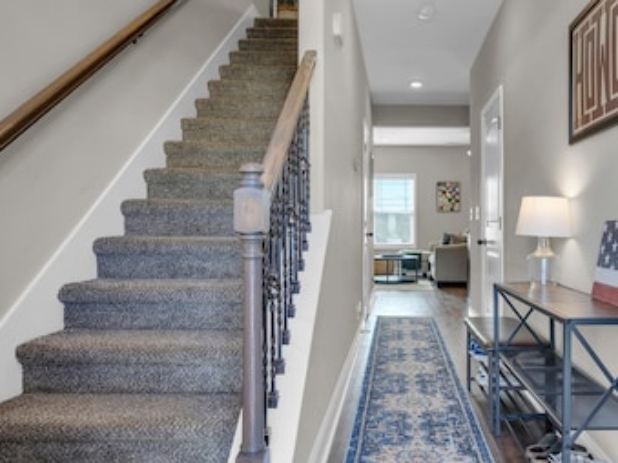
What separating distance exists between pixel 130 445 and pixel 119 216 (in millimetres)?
1266

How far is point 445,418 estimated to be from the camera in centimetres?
280

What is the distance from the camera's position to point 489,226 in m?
4.78

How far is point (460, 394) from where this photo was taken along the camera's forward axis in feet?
10.4

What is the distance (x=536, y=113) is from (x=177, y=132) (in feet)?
7.19

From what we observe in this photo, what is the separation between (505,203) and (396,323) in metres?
1.98

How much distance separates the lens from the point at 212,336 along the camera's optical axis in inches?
83.3

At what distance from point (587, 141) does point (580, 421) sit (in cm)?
124

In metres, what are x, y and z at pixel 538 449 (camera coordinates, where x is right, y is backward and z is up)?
(0.99, -2.12, -0.93)

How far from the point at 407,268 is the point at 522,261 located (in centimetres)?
677

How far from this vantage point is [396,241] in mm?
11410

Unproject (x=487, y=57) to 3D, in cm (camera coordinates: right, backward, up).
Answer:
(173, -481, 167)

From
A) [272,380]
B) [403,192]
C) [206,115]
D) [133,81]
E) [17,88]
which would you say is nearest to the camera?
[272,380]

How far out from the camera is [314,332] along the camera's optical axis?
6.93 feet

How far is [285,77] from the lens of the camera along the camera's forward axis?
3731 millimetres

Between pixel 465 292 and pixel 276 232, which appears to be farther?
pixel 465 292

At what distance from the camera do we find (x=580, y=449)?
6.59ft

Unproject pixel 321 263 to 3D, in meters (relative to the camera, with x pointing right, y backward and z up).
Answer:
(0.07, -2.31, -0.14)

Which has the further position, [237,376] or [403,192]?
[403,192]

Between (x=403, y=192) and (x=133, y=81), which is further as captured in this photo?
(x=403, y=192)

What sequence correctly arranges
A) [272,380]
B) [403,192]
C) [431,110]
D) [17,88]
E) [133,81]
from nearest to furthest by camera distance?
[272,380] < [17,88] < [133,81] < [431,110] < [403,192]

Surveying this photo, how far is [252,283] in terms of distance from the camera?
1.54 metres

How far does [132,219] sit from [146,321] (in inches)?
26.8
